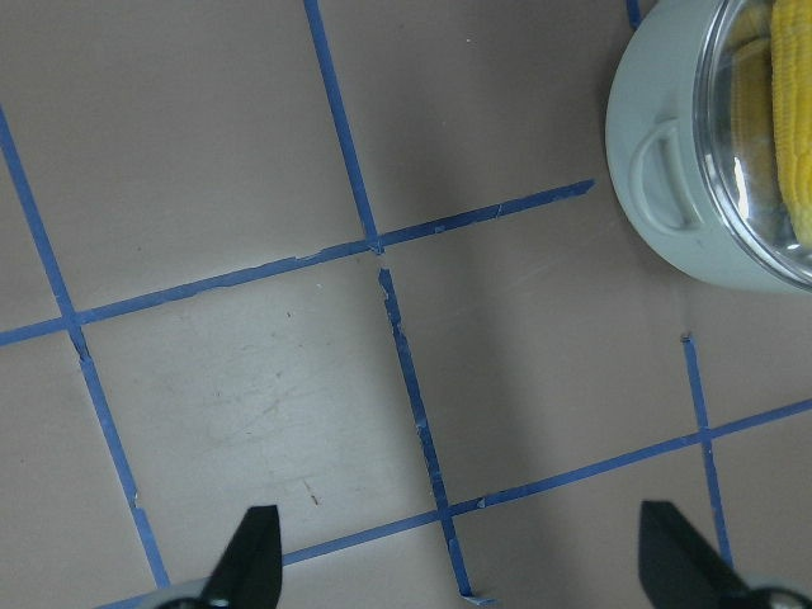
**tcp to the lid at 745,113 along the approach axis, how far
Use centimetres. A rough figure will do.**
31 cm.

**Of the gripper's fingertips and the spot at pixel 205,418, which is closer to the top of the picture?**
The spot at pixel 205,418.

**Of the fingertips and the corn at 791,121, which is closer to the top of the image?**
The corn at 791,121.

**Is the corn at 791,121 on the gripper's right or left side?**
Right.

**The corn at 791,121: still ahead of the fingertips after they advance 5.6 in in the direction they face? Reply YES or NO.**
YES.

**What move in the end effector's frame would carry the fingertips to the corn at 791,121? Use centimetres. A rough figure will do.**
Right 25 cm, up 16 cm, forward 27 cm.

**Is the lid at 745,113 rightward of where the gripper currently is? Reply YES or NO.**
YES.

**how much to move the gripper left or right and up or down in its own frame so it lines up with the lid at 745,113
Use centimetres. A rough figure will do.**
Right 24 cm, up 17 cm.

